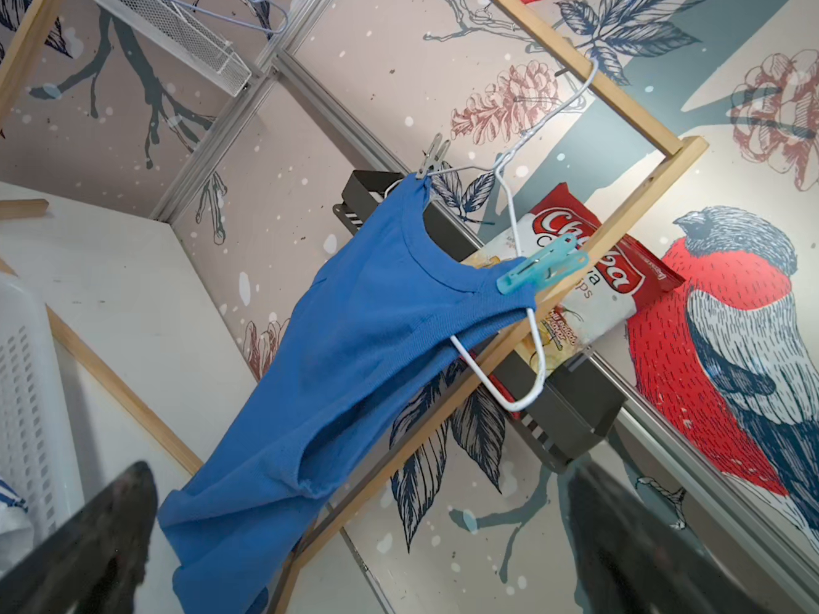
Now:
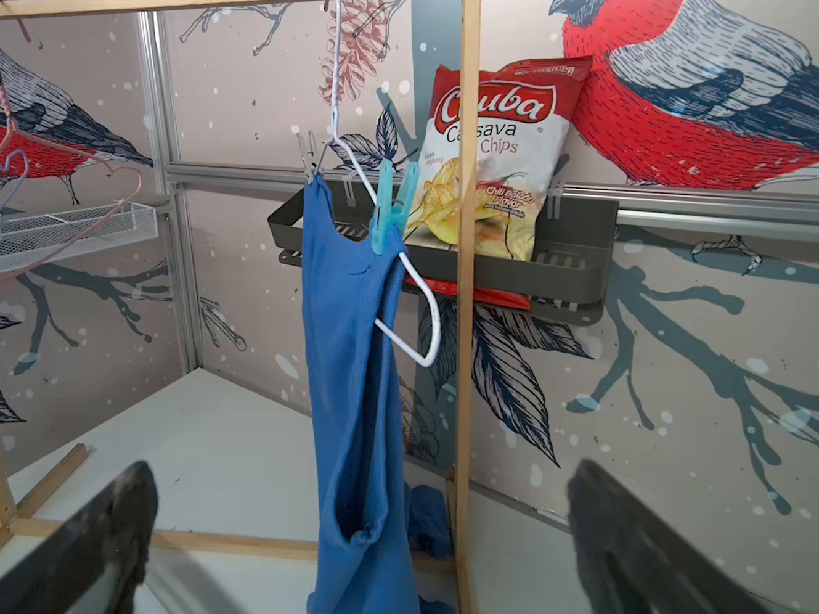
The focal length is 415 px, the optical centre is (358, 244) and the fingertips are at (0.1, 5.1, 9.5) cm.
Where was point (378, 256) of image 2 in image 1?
[497, 293]
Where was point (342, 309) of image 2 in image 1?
[406, 302]
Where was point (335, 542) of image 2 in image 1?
[279, 473]
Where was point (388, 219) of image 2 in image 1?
[534, 275]
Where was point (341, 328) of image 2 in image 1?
[400, 314]
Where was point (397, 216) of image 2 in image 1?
[542, 280]
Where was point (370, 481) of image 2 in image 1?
[338, 451]
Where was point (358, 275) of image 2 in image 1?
[451, 289]
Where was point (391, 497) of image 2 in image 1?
[347, 476]
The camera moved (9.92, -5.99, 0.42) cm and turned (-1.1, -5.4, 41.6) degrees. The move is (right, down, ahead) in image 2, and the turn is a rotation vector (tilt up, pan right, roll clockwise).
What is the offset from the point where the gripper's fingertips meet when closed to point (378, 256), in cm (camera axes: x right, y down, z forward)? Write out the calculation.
Match in image 1: (497, 293)
Lens distortion: small
With the camera's turn undone = (497, 293) rotated by (1.1, 5.4, -41.6) degrees = (533, 165)
Disparity in x = 533 - 378 = 155 px
Pixels from centre = 533 - 358 = 175 px
Depth = (focal length * move right - pixels from centre * move ahead) / disparity = (415 * 9.92 - 175 * 0.42) / 155 = (4116.8 - 73.5) / 155 = 4043.3 / 155 = 26.1 cm
Right of the camera = (x - centre x) * depth / focal length = (378 - 358) * 26.1 / 415 = 1.3 cm
Down from the camera = (y - centre y) * depth / focal length = (256 - 244) * 26.1 / 415 = 0.8 cm
Offset = (right, down, depth) - fingertips = (1.3, 0.8, 26.1) - (0.1, 5.1, 9.5) = (1.2, -4.3, 16.6) cm
Would closing now pinch that exact spot? no
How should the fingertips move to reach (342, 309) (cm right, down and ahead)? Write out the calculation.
Match in image 1: (406, 302)
Lens distortion: small
With the camera's turn undone = (406, 302) rotated by (1.1, 5.4, -41.6) degrees = (467, 235)
Disparity in x = 467 - 342 = 125 px
Pixels from centre = 467 - 358 = 109 px
Depth = (focal length * move right - pixels from centre * move ahead) / disparity = (415 * 9.92 - 109 * 0.42) / 125 = (4116.8 - 45.78) / 125 = 4071.02 / 125 = 32.6 cm
Right of the camera ≈ -1.3 cm
Down from the camera ≈ 4.7 cm
Offset = (right, down, depth) - fingertips = (-1.3, 4.7, 32.6) - (0.1, 5.1, 9.5) = (-1.4, -0.4, 23.1) cm
Would closing now pinch that exact spot? no
